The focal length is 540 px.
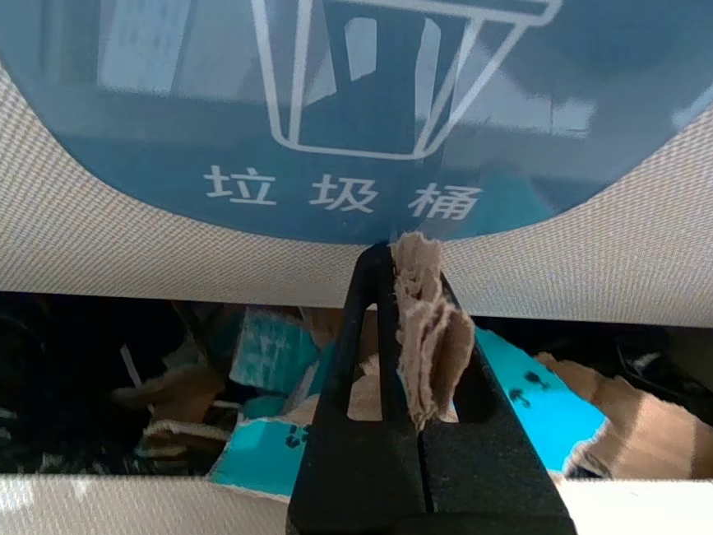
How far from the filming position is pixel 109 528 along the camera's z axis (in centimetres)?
12.5

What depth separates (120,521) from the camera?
126 mm

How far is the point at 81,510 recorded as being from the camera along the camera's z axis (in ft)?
0.411

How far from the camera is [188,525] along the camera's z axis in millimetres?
132

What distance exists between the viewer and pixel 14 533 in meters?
0.119
